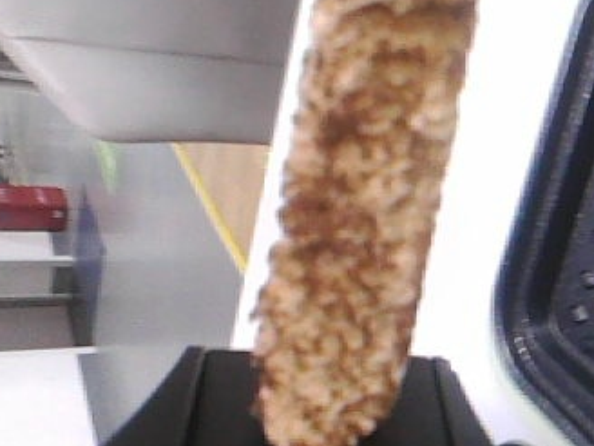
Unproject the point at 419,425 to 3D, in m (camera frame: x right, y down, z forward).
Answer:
(0.013, 0.022, 0.095)

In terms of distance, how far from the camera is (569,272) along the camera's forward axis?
25.8 cm

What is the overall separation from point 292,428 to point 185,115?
1.169 metres

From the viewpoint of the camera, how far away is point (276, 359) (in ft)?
0.309

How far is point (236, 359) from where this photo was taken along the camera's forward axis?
0.355 feet

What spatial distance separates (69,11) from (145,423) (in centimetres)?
122.1

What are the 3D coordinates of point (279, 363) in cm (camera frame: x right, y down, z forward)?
(-0.2, 1.5, 9.4)

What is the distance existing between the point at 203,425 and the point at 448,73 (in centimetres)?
4.5

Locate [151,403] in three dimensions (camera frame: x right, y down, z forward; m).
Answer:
(-0.016, 0.019, 0.097)

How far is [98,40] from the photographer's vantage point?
1.246 metres

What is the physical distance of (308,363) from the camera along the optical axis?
0.305ft

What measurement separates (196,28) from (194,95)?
0.331ft

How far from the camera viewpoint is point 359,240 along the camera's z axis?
8.9 centimetres

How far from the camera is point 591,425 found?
0.245 meters

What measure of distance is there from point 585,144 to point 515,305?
0.183 ft

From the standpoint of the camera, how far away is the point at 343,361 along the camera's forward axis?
0.092 metres

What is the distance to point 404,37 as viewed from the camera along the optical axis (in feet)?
0.277

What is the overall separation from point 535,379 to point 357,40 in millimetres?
203
